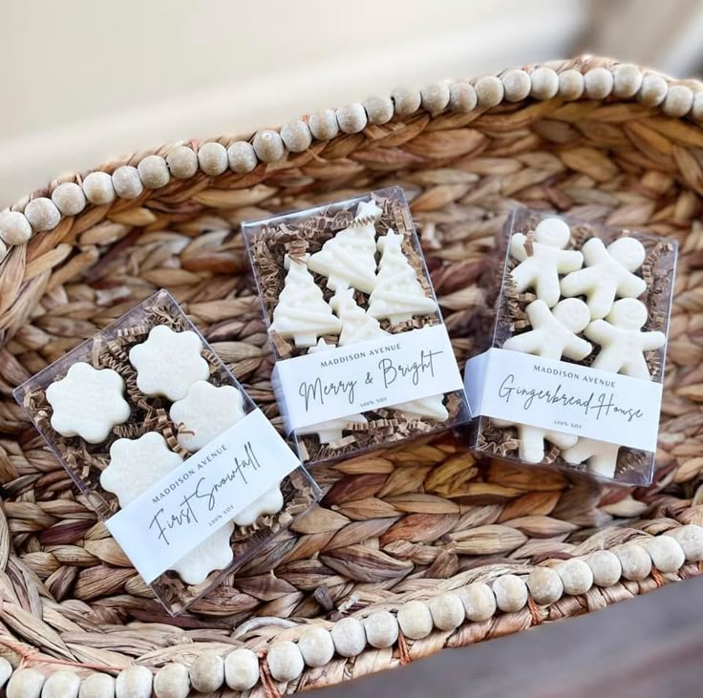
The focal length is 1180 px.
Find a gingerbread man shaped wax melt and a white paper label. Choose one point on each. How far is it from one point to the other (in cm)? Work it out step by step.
Gingerbread man shaped wax melt: pixel (543, 260), depth ≈ 54.3 cm
White paper label: pixel (201, 496), depth ≈ 51.0 cm
Gap in the image plane ≈ 18.5 cm
Depth gap = 54.3 - 51.0 = 3.3 cm
Distance = √(gap in the image plane² + depth gap²) = √(18.5² + 3.3²) = 18.8 cm
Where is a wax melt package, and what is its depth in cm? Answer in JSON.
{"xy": [169, 451], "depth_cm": 51.3}
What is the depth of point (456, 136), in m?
0.564
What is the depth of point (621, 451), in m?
0.536
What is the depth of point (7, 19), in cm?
64.7
